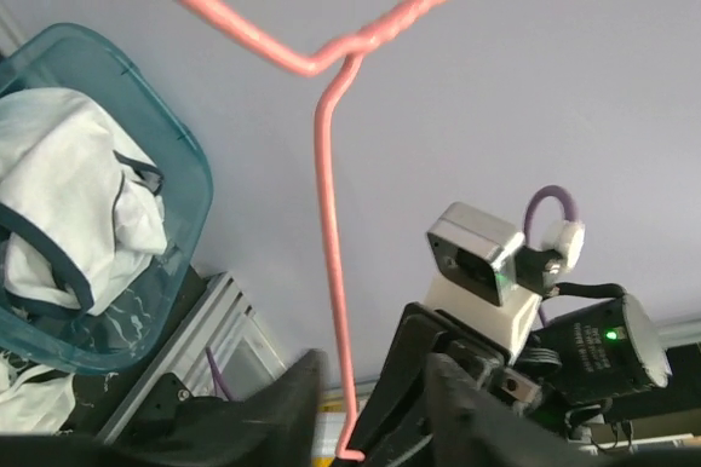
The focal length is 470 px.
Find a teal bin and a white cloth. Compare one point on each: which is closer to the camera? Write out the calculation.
Teal bin: pixel (69, 55), depth: about 50.0 cm
White cloth: pixel (78, 205), depth: about 44.7 cm
Comparison: 44.7 < 50.0
Closer to the camera: white cloth
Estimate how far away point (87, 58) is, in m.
0.521
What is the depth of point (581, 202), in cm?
63.1
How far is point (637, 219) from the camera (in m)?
0.635
